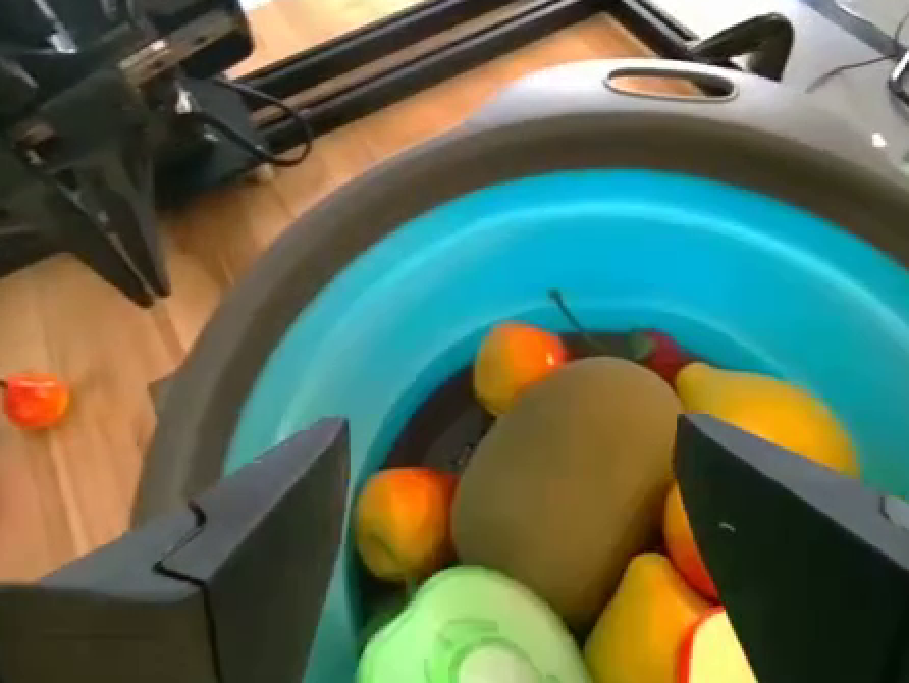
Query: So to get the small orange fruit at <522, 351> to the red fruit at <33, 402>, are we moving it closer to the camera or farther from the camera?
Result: farther
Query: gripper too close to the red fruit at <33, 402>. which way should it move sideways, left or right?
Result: right
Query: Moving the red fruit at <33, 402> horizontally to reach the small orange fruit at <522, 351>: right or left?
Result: right
